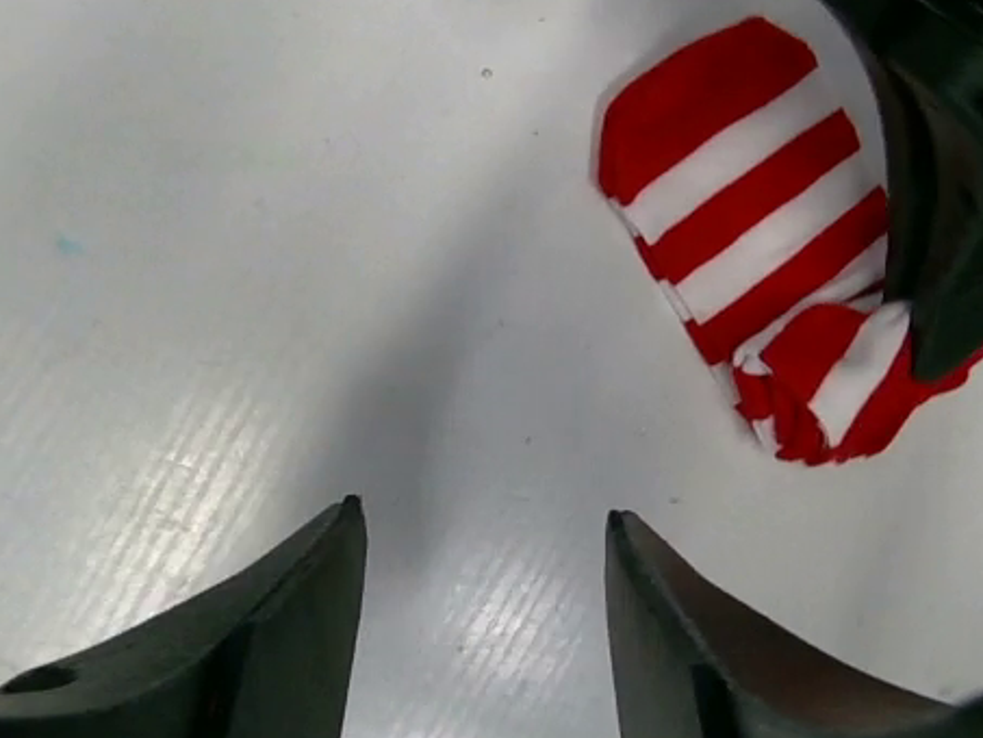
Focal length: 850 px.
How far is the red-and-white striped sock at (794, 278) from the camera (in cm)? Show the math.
Physical span ≈ 14.0 cm
Edge pixels: (672, 57), (886, 445)
Apparent span = √((886 − 672)² + (445 − 57)²) = 443 px
Distance from the camera = focal length × physical span ÷ apparent span = 850 × 14.0 ÷ 443 = 26.9 cm
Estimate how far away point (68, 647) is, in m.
0.230
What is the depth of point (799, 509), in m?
0.276
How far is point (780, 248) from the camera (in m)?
0.275
